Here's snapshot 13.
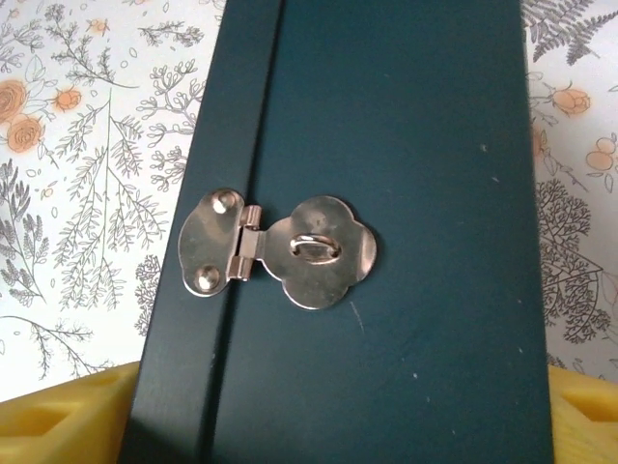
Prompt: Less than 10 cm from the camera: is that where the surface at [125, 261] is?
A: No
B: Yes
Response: A

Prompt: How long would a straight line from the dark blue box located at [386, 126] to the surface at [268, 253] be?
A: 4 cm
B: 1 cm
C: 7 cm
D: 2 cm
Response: A

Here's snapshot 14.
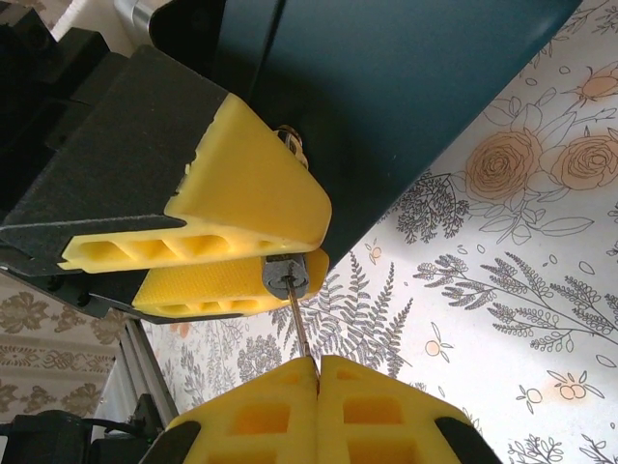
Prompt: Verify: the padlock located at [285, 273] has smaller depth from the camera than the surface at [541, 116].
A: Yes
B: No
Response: A

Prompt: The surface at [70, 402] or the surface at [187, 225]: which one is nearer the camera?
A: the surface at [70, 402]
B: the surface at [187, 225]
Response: B

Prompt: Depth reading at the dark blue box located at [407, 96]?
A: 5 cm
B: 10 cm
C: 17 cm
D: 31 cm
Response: B

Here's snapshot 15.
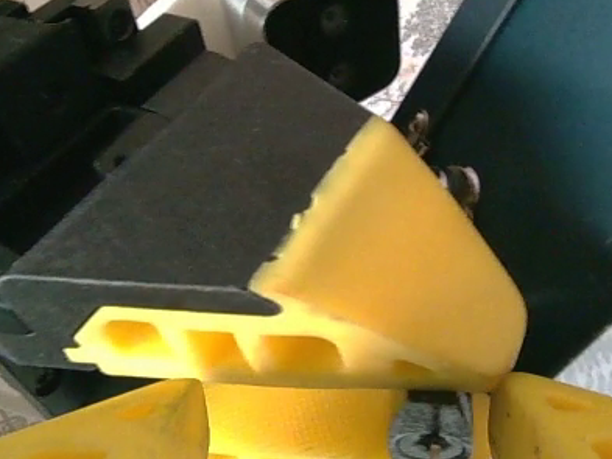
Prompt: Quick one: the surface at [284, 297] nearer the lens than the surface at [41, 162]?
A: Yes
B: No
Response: A

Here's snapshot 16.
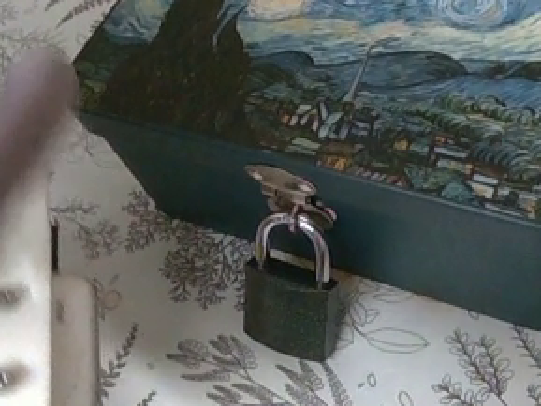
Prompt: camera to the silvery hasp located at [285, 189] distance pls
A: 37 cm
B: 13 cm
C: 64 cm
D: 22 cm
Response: D

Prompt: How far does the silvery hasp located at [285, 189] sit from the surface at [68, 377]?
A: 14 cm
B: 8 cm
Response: B

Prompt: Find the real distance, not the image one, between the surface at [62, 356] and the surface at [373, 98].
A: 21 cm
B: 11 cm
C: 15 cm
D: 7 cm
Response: B

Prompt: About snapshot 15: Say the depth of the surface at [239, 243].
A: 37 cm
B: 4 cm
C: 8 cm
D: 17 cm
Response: C

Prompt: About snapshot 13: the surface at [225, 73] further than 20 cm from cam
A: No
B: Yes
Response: A

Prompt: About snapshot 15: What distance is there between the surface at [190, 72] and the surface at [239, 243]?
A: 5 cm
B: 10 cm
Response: A

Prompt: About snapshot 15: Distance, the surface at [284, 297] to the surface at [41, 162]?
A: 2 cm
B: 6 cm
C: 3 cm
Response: B

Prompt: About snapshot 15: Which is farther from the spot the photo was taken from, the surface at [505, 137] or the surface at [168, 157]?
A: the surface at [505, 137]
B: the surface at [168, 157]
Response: A

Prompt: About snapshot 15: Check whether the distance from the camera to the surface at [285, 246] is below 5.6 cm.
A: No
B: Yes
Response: A

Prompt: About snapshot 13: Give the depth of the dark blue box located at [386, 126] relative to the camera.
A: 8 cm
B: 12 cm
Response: A

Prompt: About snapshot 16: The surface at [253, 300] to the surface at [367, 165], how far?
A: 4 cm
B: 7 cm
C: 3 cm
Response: B

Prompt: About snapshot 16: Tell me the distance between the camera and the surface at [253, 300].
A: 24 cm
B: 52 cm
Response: A

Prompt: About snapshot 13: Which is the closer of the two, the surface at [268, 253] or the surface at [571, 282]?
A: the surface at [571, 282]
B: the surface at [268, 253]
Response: B

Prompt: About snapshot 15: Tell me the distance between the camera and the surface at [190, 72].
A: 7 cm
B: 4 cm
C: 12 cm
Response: C

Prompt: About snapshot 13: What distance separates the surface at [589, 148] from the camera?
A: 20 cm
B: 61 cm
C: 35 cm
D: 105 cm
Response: A

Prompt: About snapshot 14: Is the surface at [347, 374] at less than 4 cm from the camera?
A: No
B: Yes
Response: A

